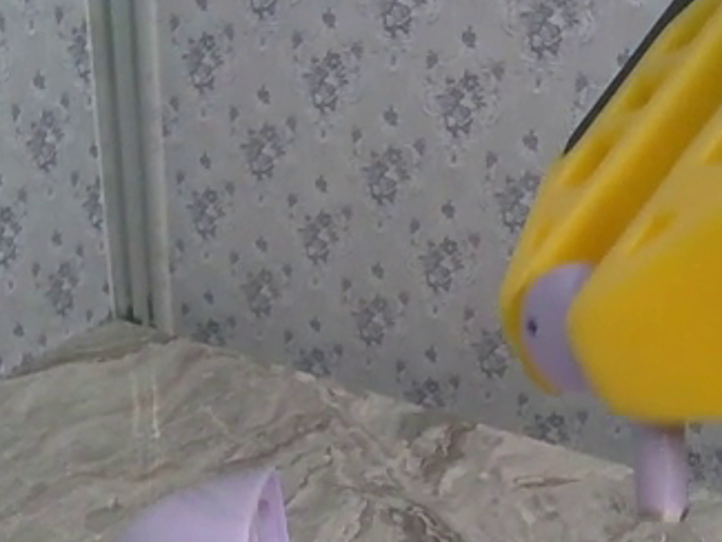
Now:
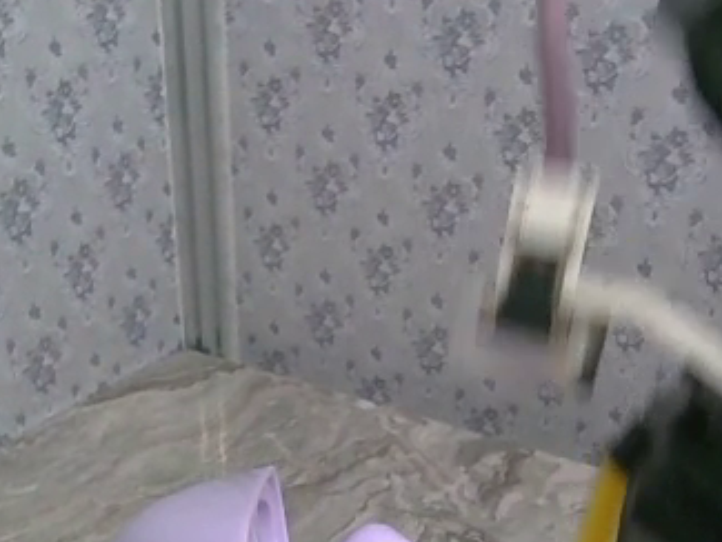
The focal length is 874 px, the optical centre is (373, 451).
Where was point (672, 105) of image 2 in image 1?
[616, 72]
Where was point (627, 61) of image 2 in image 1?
[572, 25]
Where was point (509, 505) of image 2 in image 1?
[452, 480]
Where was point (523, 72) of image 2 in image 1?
[465, 34]
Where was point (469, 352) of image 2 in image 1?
[410, 323]
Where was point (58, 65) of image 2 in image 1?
out of view
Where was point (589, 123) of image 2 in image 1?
[533, 89]
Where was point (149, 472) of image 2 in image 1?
[79, 448]
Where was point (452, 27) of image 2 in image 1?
out of view
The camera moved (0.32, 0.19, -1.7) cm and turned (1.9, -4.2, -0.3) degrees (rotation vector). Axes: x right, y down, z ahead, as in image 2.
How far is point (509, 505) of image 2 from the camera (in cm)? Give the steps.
Same point in image 1: (452, 480)
Lens distortion: small
Corrected for the turn = (452, 480) rotated by (-1.9, 4.2, 0.3) degrees = (517, 510)
Parallax in x = 517 - 509 = 8 px, too small to triangulate
Depth by eye ≈ 65.1 cm
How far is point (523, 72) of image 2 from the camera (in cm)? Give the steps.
Same point in image 1: (465, 34)
Lens distortion: small
Corrected for the turn = (465, 34) rotated by (-1.9, 4.2, 0.3) degrees = (531, 66)
Parallax in x = 531 - 523 = 8 px, too small to triangulate
Depth by eye ≈ 67.9 cm
